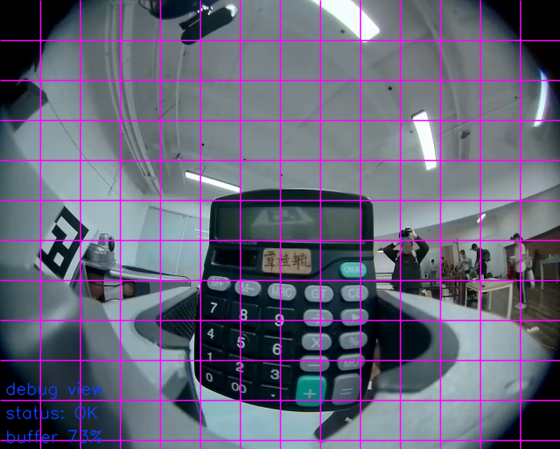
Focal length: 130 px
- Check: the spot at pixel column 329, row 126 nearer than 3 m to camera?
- Yes
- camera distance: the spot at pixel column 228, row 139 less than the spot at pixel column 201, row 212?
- Yes
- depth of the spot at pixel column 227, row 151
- 2.75 m
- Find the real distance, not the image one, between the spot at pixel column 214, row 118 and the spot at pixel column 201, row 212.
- 2.29 m
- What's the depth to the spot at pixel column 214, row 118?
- 1.93 m
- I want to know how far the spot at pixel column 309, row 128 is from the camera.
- 2.13 m
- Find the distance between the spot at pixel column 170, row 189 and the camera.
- 2.84 m
